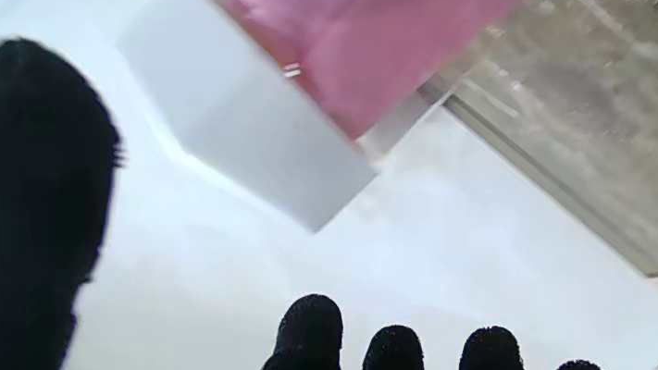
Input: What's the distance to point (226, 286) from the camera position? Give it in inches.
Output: 26 inches
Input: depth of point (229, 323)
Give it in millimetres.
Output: 648 millimetres
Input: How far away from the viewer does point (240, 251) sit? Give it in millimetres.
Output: 677 millimetres
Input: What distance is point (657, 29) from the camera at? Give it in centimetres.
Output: 18 centimetres
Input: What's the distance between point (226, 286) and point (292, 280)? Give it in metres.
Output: 0.10 metres
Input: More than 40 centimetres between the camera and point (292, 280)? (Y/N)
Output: Y
